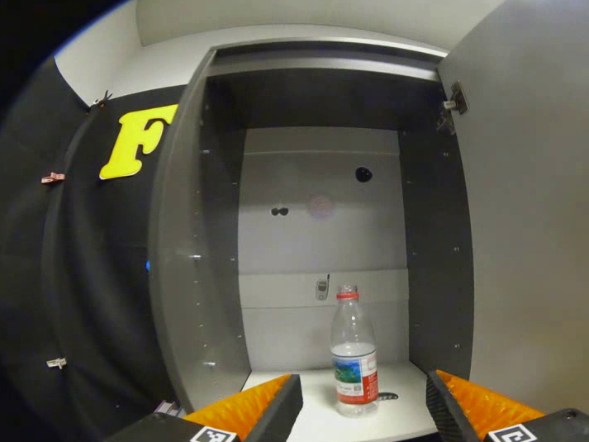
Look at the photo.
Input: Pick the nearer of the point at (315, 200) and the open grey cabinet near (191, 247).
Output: open grey cabinet near (191, 247)
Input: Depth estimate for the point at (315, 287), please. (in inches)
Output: 20.5
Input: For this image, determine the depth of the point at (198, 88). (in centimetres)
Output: 31.3
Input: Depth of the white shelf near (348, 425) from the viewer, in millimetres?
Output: 263
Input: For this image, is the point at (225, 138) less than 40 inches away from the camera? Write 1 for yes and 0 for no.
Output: 1
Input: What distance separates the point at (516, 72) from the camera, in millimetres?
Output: 163
